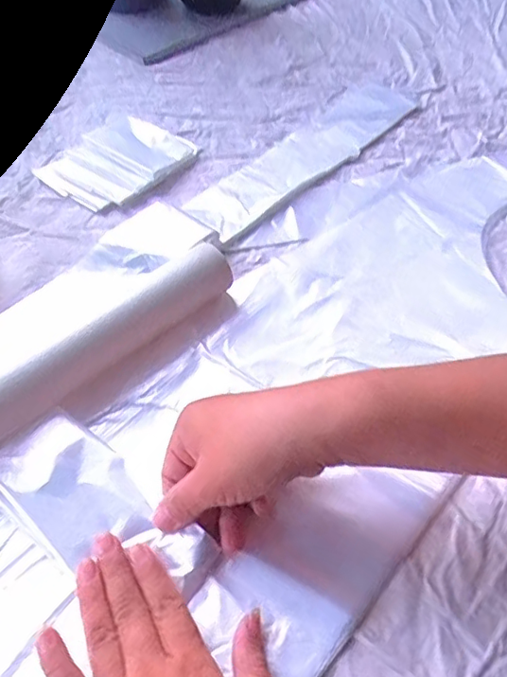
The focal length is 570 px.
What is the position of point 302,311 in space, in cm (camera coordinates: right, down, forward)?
(3.6, -2.0, 42.2)

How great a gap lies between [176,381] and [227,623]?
0.153m

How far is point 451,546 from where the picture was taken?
319mm

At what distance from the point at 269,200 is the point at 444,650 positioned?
0.364m

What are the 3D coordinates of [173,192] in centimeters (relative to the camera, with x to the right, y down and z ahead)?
(-7.2, -13.1, 51.0)

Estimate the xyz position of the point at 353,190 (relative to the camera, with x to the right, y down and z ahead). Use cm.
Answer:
(9.1, -13.5, 51.6)

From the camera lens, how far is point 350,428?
264 mm

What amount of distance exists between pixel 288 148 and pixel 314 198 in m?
0.078

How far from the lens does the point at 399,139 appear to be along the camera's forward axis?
1.884ft

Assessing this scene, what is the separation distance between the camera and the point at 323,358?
397 mm

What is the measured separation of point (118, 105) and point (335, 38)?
0.979 ft

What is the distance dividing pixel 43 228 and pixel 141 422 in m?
0.214

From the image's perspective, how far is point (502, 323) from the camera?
0.422 meters

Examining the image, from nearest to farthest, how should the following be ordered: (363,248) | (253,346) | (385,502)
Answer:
1. (385,502)
2. (253,346)
3. (363,248)

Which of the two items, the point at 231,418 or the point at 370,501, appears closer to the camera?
the point at 231,418

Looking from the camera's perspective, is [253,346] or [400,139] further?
[400,139]

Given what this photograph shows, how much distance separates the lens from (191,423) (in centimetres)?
29.9

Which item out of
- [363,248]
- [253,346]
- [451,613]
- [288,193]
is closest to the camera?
[451,613]

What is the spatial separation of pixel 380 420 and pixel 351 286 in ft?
0.623

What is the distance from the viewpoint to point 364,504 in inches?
12.93

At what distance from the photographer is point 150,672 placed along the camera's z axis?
0.252 metres

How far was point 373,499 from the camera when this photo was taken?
1.082ft

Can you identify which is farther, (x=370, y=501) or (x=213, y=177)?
(x=213, y=177)
